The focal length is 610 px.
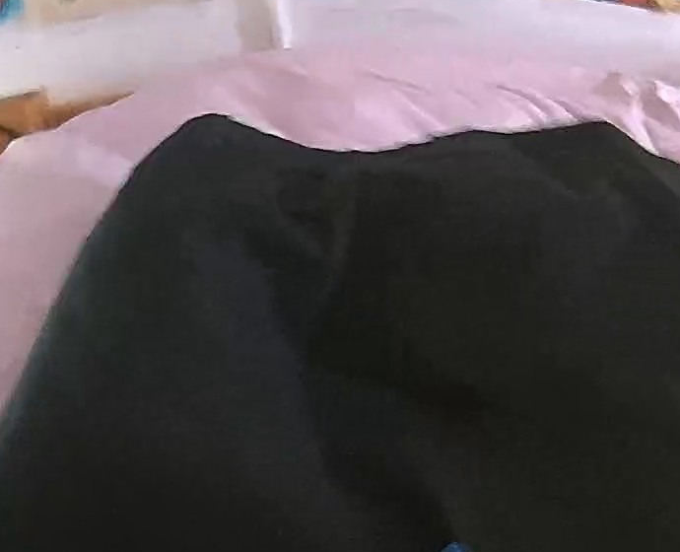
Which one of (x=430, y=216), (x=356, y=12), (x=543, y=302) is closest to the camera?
(x=543, y=302)

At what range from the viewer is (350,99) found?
500 mm

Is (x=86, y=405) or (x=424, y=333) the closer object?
(x=86, y=405)

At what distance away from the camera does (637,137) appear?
540 millimetres

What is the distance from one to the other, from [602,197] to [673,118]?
1.541 feet

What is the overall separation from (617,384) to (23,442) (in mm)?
157

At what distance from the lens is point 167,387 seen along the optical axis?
0.151m

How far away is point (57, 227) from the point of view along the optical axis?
12.01 inches

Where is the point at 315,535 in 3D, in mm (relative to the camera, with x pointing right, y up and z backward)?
(-4, -59, -130)

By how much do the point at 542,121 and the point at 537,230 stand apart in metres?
0.376

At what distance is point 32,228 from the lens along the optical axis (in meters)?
0.306

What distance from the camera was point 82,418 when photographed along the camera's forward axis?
140 millimetres

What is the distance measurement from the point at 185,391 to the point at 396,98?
1.356 ft

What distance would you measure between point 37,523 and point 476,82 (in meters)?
0.559

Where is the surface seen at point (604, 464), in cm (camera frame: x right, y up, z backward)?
(6.8, -4.3, -13.4)

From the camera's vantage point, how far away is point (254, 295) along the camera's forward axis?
181mm

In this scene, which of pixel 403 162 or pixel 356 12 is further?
pixel 356 12

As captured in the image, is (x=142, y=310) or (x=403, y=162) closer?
(x=142, y=310)

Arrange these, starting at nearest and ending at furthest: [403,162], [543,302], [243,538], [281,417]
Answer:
1. [243,538]
2. [281,417]
3. [543,302]
4. [403,162]

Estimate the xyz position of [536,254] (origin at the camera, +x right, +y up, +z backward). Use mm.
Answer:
(63, 8, -186)

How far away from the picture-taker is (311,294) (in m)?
0.185

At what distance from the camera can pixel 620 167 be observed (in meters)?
0.229
